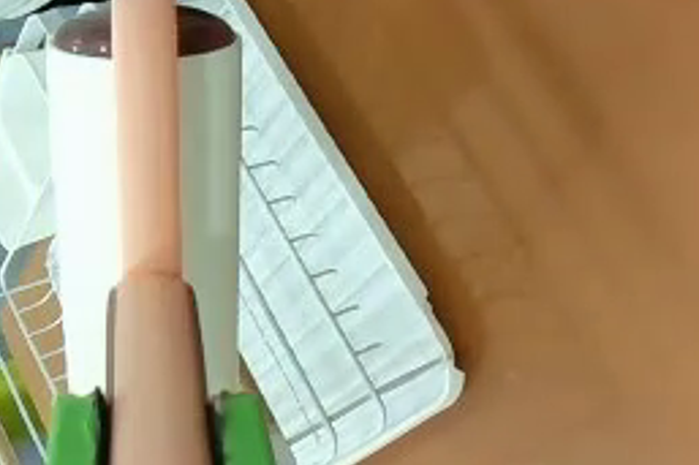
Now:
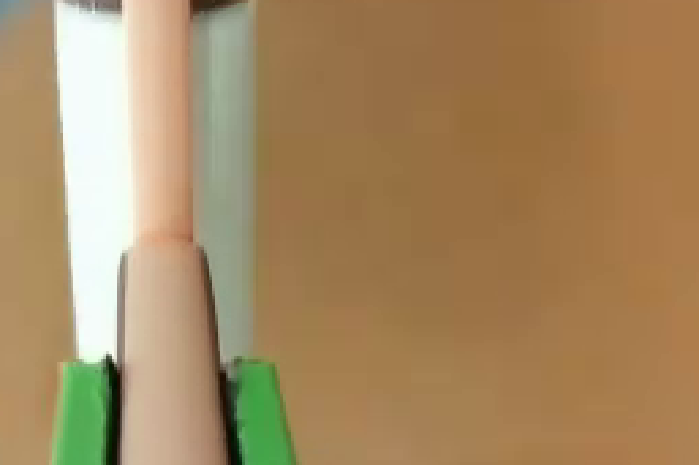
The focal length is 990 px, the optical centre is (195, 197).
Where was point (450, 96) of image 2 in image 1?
[451, 193]
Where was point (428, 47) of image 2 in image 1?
[419, 151]
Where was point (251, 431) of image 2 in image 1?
on the gripper
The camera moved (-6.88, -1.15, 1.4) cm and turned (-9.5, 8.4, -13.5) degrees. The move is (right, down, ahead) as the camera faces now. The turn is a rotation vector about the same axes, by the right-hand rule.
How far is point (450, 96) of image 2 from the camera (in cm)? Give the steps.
In image 1: (451, 193)
Lens distortion: small
With the camera's turn undone = (451, 193) rotated by (9.5, -8.4, 13.5) degrees = (317, 73)
Disparity in x = 317 − 450 = -133 px
Pixels from centre = 317 − 195 = 122 px
Depth = (focal length × move right − pixels from centre × move ahead) ÷ disparity = (990 × (-6.88) − 122 × 1.4) ÷ (-133) = (-6811.2 − 170.8) ÷ (-133) = -6982 ÷ (-133) = 52.5 cm
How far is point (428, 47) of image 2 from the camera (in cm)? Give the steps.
In image 1: (419, 151)
Lens distortion: small
With the camera's turn undone = (419, 151) rotated by (9.5, -8.4, 13.5) degrees = (298, 25)
Disparity in x = 298 − 428 = -130 px
Pixels from centre = 298 − 195 = 103 px
Depth = (focal length × move right − pixels from centre × move ahead) ÷ disparity = (990 × (-6.88) − 103 × 1.4) ÷ (-130) = (-6811.2 − 144.2) ÷ (-130) = -6955.4 ÷ (-130) = 53.5 cm
